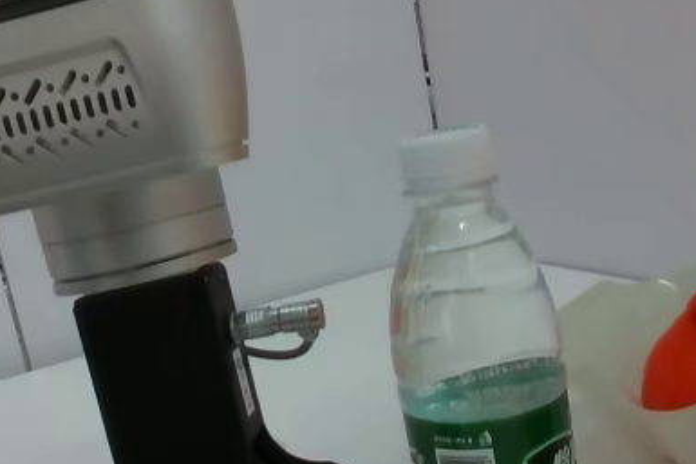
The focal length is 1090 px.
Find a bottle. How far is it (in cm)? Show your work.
Position in the image: (478, 365)
Opposite edges: (399, 391), (562, 366)
Span in the image = sqrt((562 - 399)^2 + (391 - 366)^2) = 165 px
Physical span ≈ 5.7 cm
Distance from the camera = focal length * physical span / span in the image = 1090 * 5.7 / 165 = 37.7 cm
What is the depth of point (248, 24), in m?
0.910
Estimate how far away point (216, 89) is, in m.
0.272
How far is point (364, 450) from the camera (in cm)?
58.7
